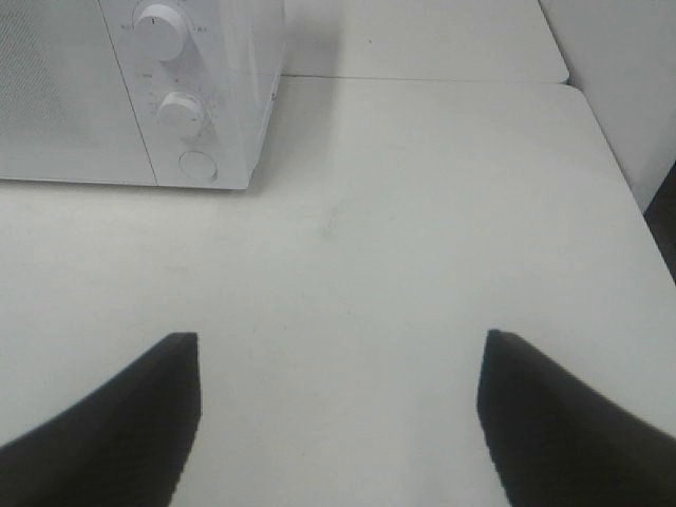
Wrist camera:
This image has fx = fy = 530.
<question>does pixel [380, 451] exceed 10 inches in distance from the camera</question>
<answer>Yes.</answer>
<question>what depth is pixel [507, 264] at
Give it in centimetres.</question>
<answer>48.6</answer>
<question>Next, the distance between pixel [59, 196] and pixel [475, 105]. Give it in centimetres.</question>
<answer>49.3</answer>
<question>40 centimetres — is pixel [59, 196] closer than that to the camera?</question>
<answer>No.</answer>
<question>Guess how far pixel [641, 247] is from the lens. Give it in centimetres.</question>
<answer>50.0</answer>
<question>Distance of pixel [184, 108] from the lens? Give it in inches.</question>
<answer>17.5</answer>
